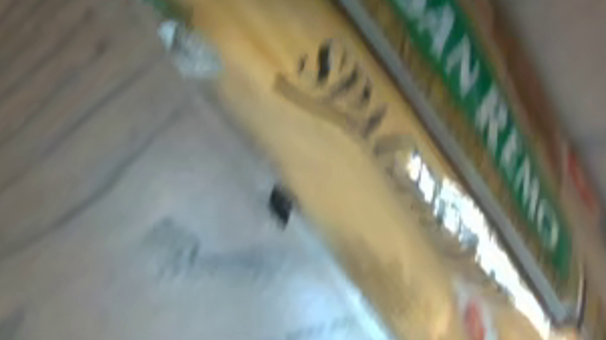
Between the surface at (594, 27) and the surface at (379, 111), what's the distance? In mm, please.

81

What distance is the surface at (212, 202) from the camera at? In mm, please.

176

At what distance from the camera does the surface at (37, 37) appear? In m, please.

0.155

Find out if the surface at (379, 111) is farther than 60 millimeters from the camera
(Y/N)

Y

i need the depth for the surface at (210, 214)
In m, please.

0.177

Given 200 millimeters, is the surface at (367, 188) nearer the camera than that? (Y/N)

Y

